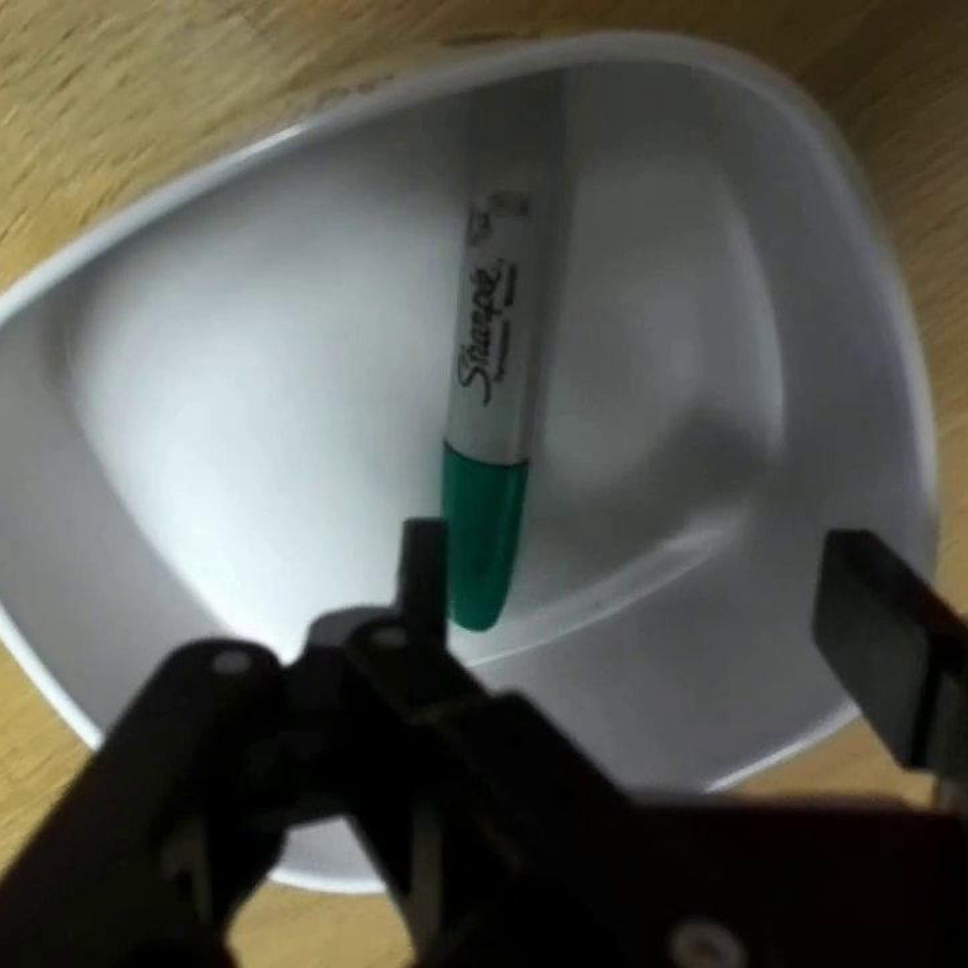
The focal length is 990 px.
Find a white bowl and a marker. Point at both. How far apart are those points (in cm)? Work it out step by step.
White bowl: at (187, 405), depth ≈ 23.9 cm
Marker: at (510, 237), depth ≈ 21.9 cm
Offset across the image ≈ 8.5 cm
Depth offset = 23.9 − 21.9 = 2.0 cm
Total distance = √(offset across the image² + depth offset²) = √(8.5² + 2.0²) = 8.7 cm
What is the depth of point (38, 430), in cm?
22.5
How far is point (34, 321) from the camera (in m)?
0.215
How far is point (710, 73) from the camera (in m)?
0.145
